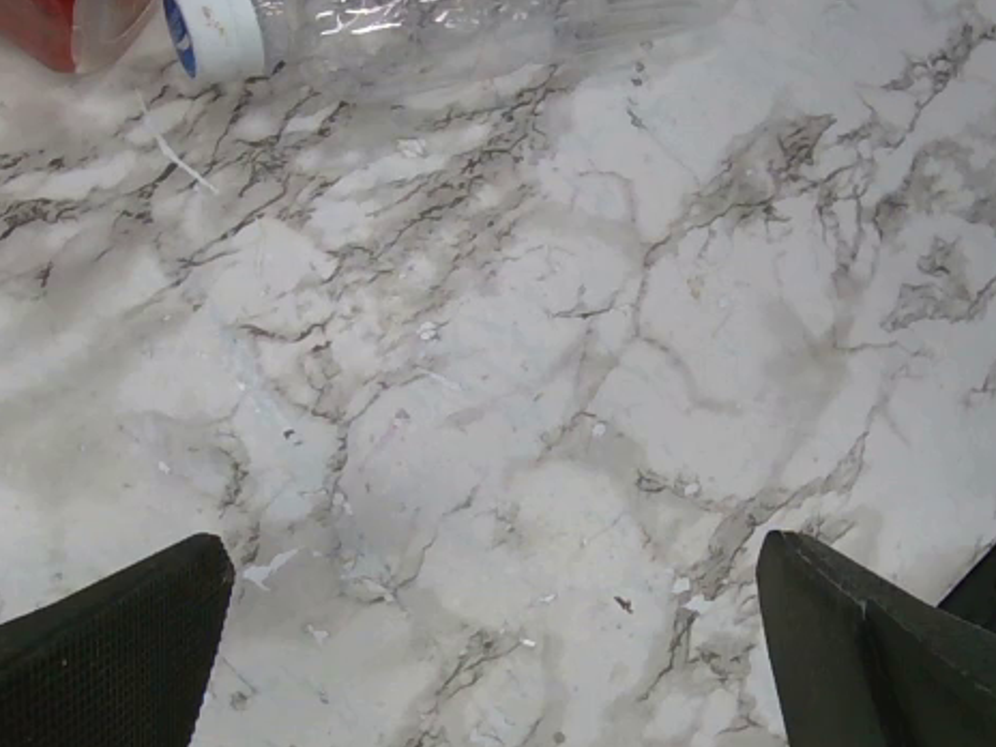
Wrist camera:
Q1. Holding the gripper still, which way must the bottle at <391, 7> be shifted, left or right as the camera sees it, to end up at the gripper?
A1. right

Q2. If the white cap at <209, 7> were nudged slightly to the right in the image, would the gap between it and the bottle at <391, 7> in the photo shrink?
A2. yes

